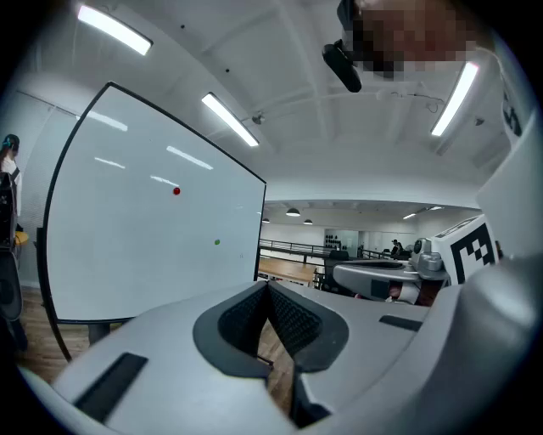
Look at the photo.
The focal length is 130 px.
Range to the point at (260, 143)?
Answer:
It's roughly 117.0in from the lens.
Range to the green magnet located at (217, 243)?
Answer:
It's roughly 25.6in from the lens.
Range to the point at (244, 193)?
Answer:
It's roughly 32.8in from the lens.
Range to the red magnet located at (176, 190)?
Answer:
It's roughly 18.0in from the lens.
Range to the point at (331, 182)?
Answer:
It's roughly 114.5in from the lens.
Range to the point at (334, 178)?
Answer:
It's roughly 114.0in from the lens.
